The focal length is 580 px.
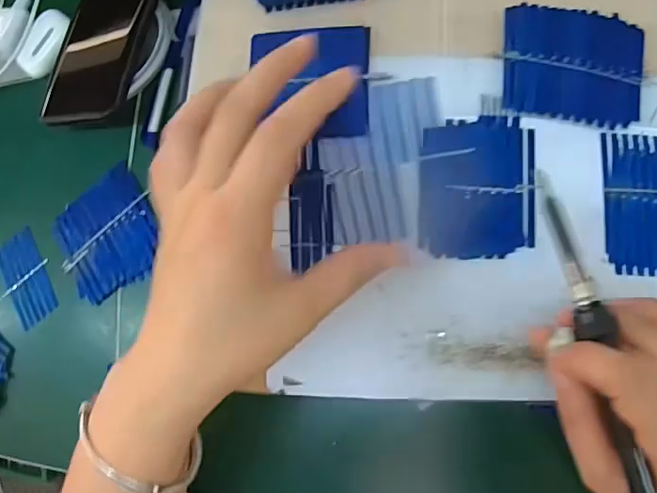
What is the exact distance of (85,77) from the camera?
1.492 feet

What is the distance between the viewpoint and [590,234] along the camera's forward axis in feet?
0.984

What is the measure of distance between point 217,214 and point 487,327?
163 mm

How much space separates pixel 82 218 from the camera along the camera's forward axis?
392mm

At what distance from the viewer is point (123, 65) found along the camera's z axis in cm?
36.5

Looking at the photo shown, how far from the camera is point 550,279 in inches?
11.76

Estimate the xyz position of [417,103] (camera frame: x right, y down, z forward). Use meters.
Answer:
(0.050, -0.082, 0.323)

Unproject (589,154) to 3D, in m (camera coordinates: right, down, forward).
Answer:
(0.147, -0.054, 0.304)

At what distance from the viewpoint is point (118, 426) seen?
0.240m

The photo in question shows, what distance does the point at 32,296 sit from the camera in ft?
1.296

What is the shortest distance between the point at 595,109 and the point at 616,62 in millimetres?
36

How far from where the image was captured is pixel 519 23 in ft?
1.029

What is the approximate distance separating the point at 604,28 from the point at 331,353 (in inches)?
10.05

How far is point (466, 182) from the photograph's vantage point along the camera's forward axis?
314mm

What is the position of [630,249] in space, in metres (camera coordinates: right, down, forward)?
(0.169, 0.000, 0.294)
